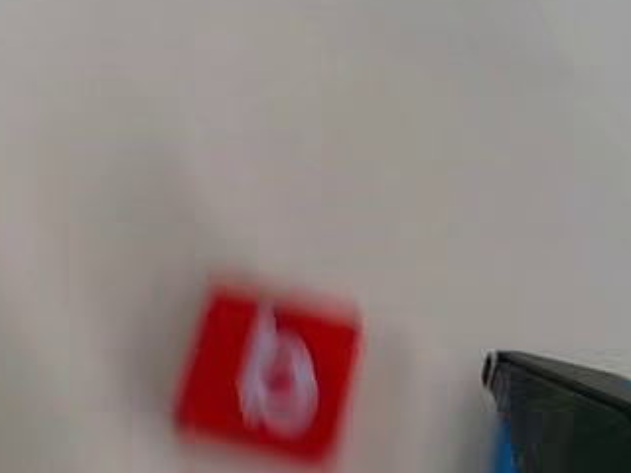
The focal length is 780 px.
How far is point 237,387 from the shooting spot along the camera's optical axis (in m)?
0.141

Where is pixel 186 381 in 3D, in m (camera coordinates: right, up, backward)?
(-0.024, -0.027, -0.143)

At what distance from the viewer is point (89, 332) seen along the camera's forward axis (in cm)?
15.9

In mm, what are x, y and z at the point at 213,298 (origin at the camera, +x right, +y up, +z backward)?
(-20, -12, -152)

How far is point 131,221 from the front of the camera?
0.563 feet

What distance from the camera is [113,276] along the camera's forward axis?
16.5cm

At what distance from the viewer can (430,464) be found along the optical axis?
0.500 ft

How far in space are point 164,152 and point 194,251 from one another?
27 mm

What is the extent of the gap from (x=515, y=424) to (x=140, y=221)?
98mm

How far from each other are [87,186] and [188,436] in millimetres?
64

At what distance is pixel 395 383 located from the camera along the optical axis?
15.9cm

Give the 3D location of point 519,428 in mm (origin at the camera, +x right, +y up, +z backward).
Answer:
(26, -24, -102)

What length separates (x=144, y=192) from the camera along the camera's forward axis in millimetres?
176

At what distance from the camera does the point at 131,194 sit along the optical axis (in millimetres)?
175

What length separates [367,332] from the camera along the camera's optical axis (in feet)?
0.534
